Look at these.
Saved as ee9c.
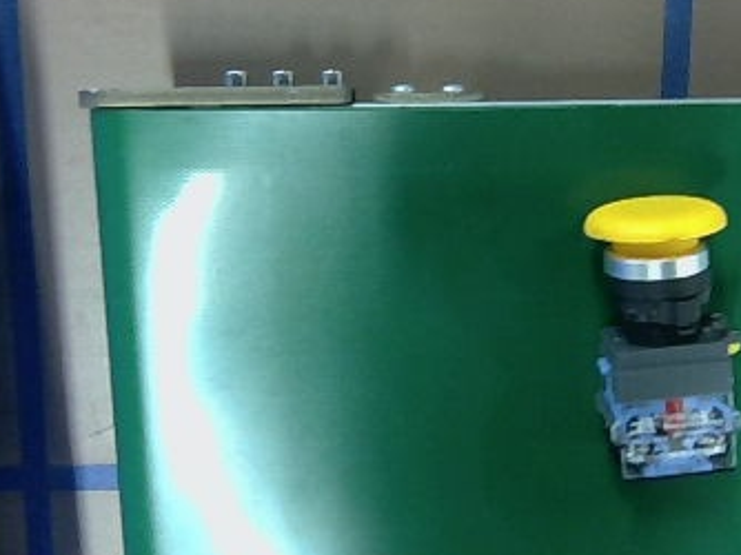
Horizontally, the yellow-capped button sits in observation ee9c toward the right.
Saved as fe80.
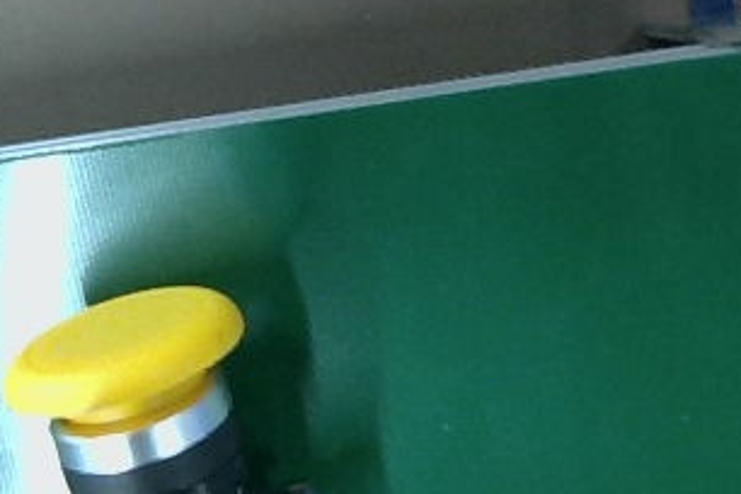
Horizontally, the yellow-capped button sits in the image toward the left.
